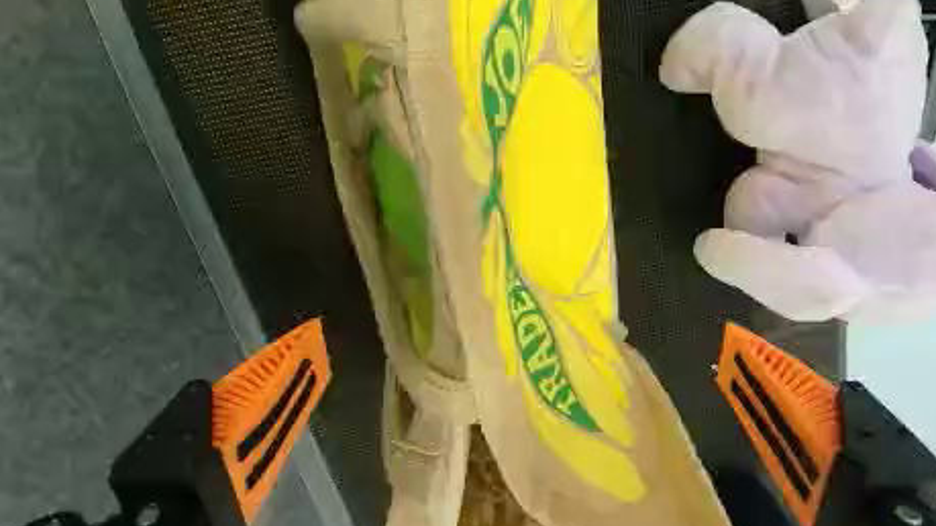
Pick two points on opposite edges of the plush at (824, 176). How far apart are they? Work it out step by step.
True size ≈ 24.2 cm
Opposite edges: (767, 23), (878, 319)
Size in the image = sqrt((878 - 767)^2 + (319 - 23)^2) = 316 px
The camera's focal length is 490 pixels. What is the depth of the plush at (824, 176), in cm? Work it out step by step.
Depth = focal length * true size / size in the image = 490 * 24.2 / 316 = 37.5 cm
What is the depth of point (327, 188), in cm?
45.4
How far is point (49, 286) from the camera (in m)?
0.28
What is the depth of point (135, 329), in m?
0.34
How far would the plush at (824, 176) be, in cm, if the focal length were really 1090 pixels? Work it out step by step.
Depth = focal length * true size / size in the image = 1090 * 24.2 / 316 = 83.5 cm
